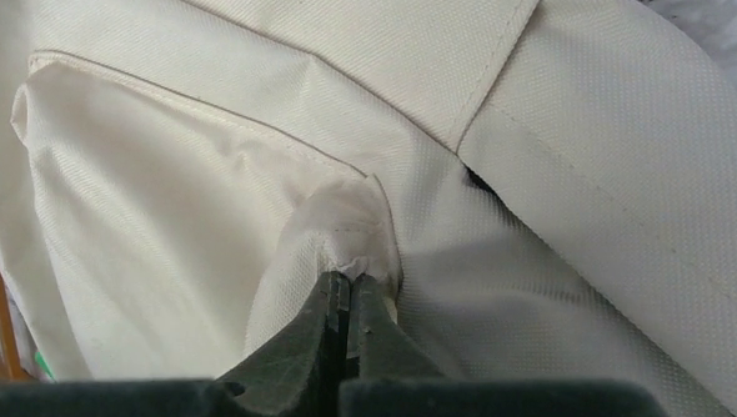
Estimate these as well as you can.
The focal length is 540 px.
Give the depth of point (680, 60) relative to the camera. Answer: About 130 mm
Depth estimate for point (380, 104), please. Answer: About 162 mm
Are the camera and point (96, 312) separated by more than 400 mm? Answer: No
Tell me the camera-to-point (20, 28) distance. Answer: About 206 mm
